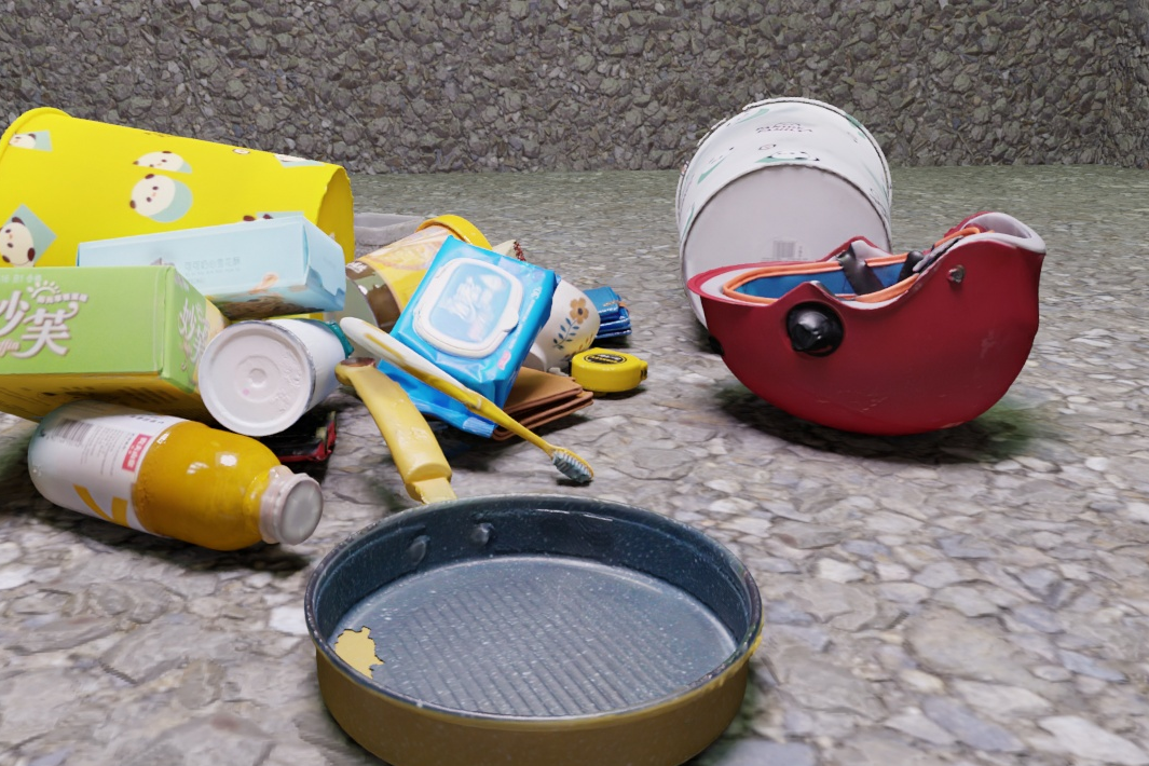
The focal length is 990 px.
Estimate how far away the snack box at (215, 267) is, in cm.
69.9
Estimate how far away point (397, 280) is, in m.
0.739
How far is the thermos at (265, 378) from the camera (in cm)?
67.3
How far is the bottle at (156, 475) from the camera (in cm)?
56.3
